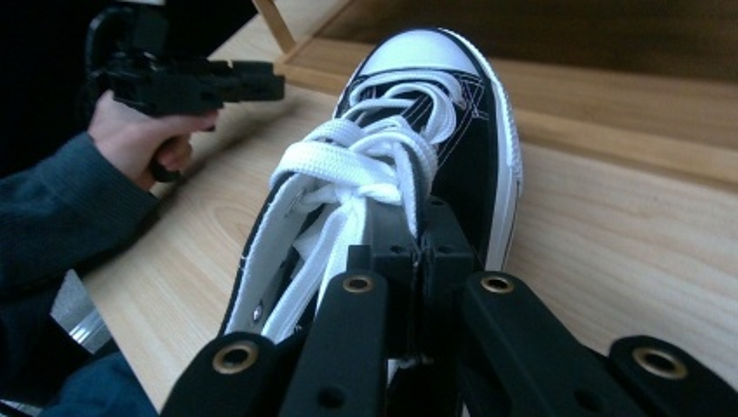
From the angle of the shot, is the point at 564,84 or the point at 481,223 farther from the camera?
the point at 564,84

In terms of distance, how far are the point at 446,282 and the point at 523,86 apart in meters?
0.261

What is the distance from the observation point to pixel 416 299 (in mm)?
84

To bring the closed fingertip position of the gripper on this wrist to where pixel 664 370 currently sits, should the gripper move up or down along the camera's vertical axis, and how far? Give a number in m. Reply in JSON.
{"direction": "down", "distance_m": 0.017}

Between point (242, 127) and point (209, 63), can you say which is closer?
point (209, 63)

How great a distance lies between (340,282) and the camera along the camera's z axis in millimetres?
73

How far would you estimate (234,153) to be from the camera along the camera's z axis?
38.3cm

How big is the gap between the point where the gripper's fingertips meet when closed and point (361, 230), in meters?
0.015

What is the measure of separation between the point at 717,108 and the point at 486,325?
0.261 metres

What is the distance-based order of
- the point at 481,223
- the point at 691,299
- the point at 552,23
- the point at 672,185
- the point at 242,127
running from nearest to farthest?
the point at 481,223 → the point at 691,299 → the point at 672,185 → the point at 552,23 → the point at 242,127

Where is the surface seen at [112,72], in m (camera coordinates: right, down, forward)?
(-0.197, -0.105, 0.289)

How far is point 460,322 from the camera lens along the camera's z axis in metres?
0.078

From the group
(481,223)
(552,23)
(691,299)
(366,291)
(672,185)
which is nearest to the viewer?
(366,291)

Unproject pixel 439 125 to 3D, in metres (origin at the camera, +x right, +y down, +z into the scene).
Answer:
(0.031, -0.036, 0.164)

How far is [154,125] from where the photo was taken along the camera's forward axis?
0.316m

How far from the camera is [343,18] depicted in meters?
0.467

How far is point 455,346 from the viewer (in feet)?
0.266

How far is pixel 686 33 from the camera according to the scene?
0.873 feet

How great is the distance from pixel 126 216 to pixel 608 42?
425 millimetres

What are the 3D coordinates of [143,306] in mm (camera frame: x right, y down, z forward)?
(-178, 78, 298)

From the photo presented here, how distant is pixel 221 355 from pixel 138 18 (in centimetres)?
31.1

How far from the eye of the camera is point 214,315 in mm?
270

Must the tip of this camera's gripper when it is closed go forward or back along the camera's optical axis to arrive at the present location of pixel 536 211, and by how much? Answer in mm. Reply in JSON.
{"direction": "forward", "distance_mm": 120}

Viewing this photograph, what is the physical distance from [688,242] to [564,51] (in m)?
0.177

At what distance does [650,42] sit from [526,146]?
0.124 meters

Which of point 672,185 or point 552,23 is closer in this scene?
point 672,185

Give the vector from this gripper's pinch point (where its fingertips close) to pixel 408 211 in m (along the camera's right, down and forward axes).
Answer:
(0.002, -0.006, -0.012)
